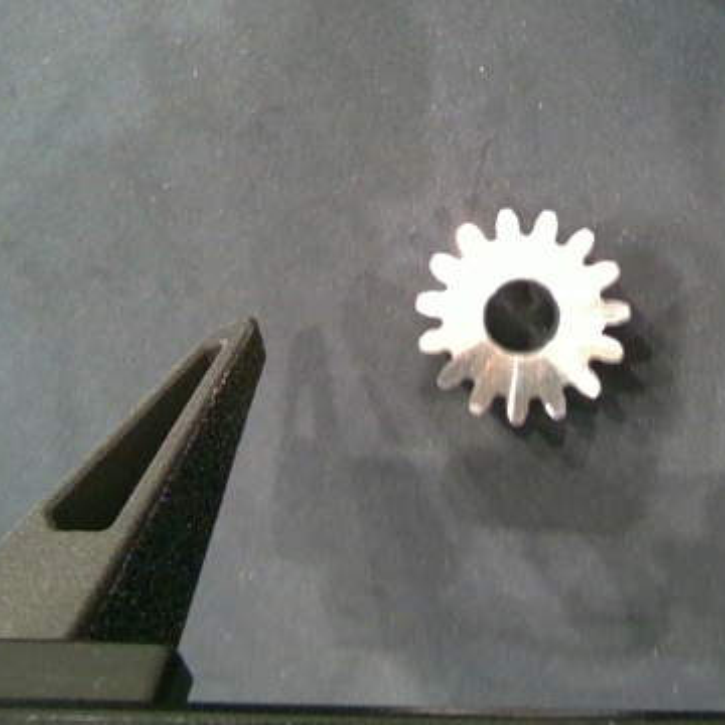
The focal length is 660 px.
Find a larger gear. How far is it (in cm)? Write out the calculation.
Location: (516, 270)
Endpoints: (429, 317), (629, 317)
Apparent span = 629 - 429 = 200 px
Physical span ≈ 4.0 cm
Distance from the camera = focal length * physical span / apparent span = 660 * 4.0 / 200 = 13.2 cm
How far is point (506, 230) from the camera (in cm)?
13.0
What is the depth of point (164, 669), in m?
0.062
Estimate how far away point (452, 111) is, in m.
0.151
